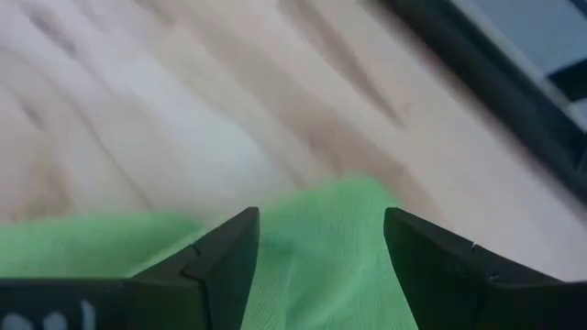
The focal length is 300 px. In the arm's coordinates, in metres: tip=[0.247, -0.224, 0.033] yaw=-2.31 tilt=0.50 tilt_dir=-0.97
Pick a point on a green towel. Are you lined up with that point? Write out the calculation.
Green towel: pixel (325, 287)
Going straight down, the gripper lands at: (304, 213)
Error right in the picture ≈ 0.010 m
Error up in the picture ≈ -0.037 m
Picture right, in the arm's axes = (cos(yaw), sin(yaw)) = (cos(-2.31), sin(-2.31)) = (-0.674, -0.739)
Picture up, in the arm's axes = (-sin(yaw), cos(yaw)) = (0.739, -0.674)
Move = error right × picture right + error up × picture up = 0.010 × (-0.674, -0.739) + (-0.037) × (0.739, -0.674) = (-0.034, 0.018) m
New position = tip + move = (0.247, -0.224) + (-0.034, 0.018) = (0.213, -0.206) m
Distance to move = √((-0.034)² + 0.018²) = 0.038 m
Lined up (within 0.02 m)? 0.038 ≥ 0.02, so no
